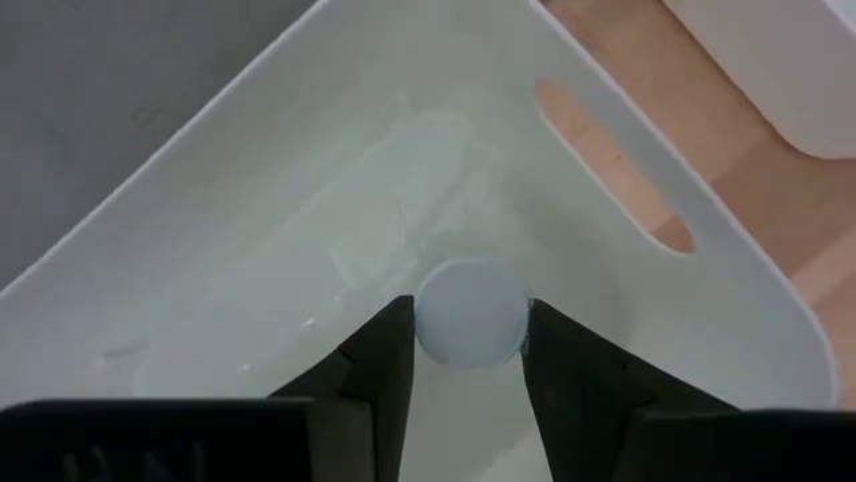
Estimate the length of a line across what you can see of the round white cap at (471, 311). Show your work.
Physical span ≈ 2.5 cm
Edge pixels: (471, 259), (471, 367)
Span in pixels = 367 − 259 = 108 px
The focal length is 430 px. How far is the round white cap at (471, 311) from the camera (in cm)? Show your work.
Depth = focal length × physical span / span in pixels = 430 × 2.5 / 108 = 10.0 cm
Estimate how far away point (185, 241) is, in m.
0.141
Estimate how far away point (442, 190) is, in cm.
16.9
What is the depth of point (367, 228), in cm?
17.0
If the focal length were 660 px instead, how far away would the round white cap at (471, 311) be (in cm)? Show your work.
Depth = focal length × physical span / span in pixels = 660 × 2.5 / 108 = 15.3 cm
